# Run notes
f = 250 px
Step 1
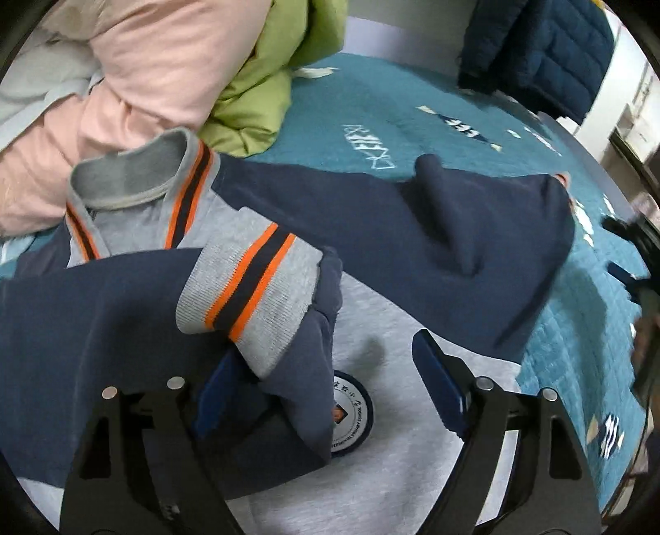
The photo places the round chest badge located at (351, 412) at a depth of 11.2cm.
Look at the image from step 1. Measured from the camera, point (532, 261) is 17.8cm away.
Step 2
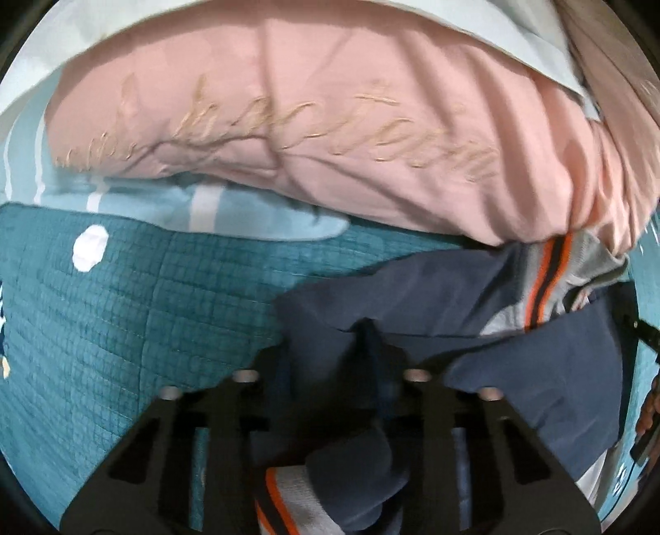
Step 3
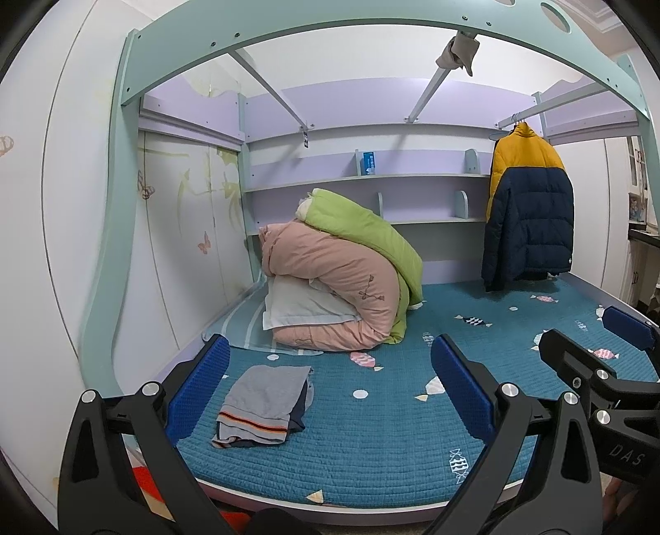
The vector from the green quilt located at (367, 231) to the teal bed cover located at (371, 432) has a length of 69.8cm.
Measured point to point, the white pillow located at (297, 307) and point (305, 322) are 6.2cm apart.
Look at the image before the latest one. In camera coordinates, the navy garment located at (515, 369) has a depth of 11.4cm.
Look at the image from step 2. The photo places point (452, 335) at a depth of 12.7cm.
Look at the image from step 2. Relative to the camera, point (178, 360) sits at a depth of 10.5cm.
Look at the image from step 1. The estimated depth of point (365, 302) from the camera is 14.5cm.
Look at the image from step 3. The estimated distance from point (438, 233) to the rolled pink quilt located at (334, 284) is 79.6cm.
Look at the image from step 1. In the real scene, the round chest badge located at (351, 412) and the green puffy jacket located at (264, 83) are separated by 28.1cm, point to point.
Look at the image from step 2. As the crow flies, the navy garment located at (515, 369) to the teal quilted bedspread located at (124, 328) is 23.4cm.
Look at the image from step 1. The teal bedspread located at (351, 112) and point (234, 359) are 32.5cm apart.
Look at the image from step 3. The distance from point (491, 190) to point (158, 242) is 135.1cm.
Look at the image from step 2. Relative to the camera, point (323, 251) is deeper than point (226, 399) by 7.3cm.
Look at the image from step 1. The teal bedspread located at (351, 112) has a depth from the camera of 29.5cm.
